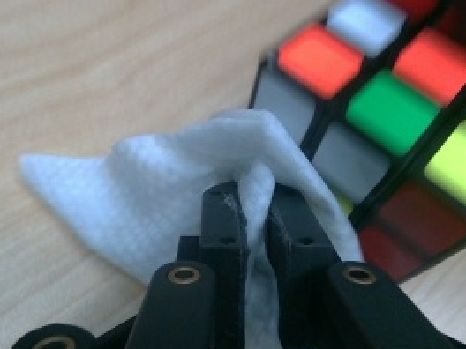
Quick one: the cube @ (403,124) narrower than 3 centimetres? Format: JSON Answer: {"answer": true}
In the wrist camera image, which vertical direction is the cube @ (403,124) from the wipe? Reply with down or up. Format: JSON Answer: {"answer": "up"}
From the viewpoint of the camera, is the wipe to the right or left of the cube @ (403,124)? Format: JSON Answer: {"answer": "left"}
